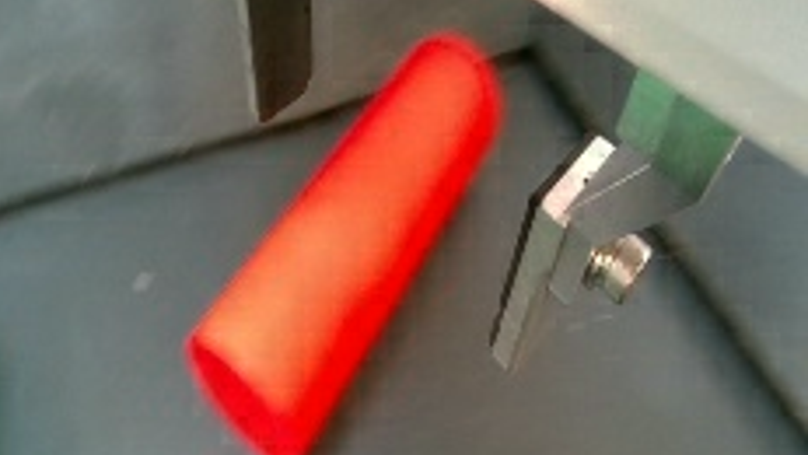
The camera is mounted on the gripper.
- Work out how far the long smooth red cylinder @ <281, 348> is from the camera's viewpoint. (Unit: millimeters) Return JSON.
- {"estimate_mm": 175}
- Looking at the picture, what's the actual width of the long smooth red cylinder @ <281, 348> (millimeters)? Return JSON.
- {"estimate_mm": 49}
